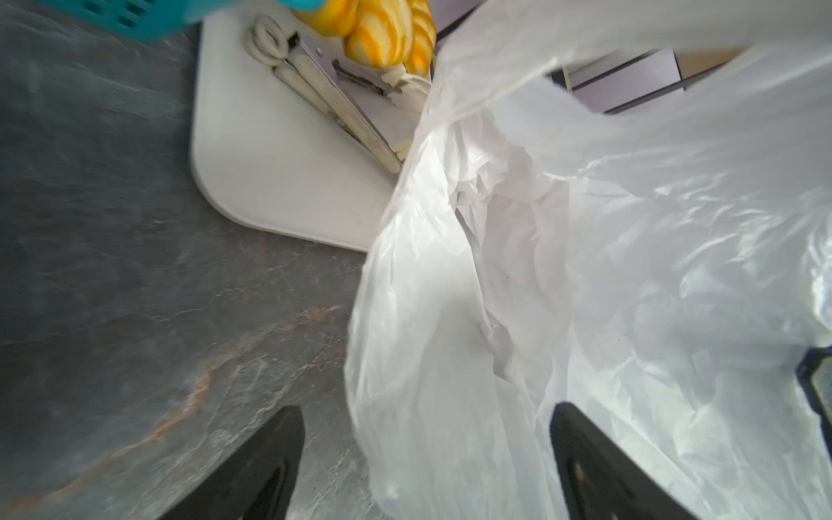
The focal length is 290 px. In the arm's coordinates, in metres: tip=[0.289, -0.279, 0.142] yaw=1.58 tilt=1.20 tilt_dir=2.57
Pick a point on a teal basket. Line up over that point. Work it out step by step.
Teal basket: at (137, 18)
Where the gripper would land: (230, 415)
Offset right in the image ≈ -0.095 m
Offset up in the image ≈ 0.157 m
Image right, in the arm's axes = (cos(yaw), sin(yaw)) = (cos(1.58), sin(1.58)) = (-0.009, 1.000)
Image up, in the arm's axes = (-sin(yaw), cos(yaw)) = (-1.000, -0.009)
Move = offset right * image right + offset up * image up = -0.095 * (-0.009, 1.000) + 0.157 * (-1.000, -0.009) = (-0.156, -0.096) m
New position = tip + move = (0.289, -0.279) + (-0.156, -0.096) = (0.133, -0.375) m
Distance to move = sqrt((-0.156)^2 + (-0.096)^2) = 0.183 m
Already lined up (within 0.02 m)? 0.183 >= 0.02, so no
